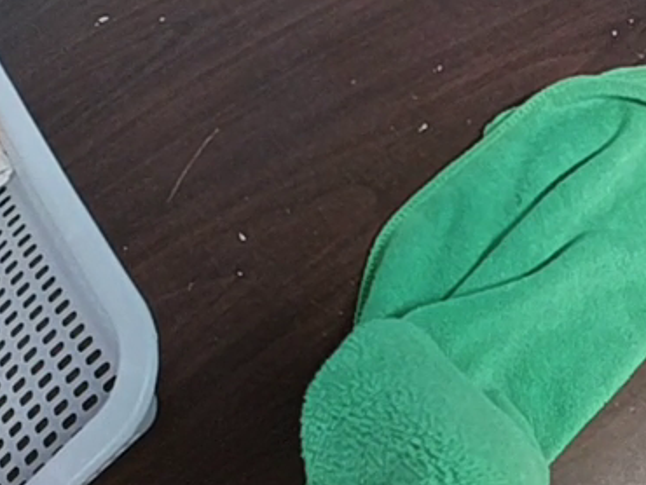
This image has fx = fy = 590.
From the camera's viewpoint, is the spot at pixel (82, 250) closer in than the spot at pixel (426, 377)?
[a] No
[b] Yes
a
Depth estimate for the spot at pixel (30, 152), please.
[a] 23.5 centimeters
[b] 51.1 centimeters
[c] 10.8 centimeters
a
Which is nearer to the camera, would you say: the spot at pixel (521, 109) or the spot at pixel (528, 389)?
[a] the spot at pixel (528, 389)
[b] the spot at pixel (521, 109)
a
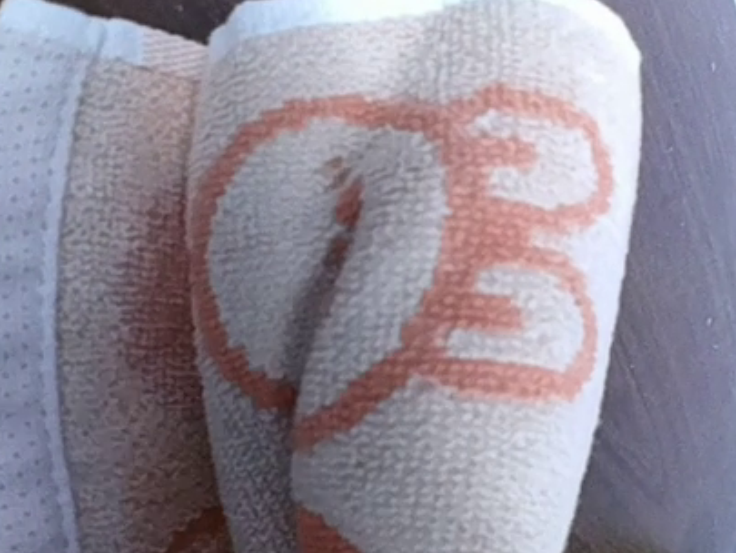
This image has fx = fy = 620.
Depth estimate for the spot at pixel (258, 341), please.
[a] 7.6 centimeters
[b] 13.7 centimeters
a
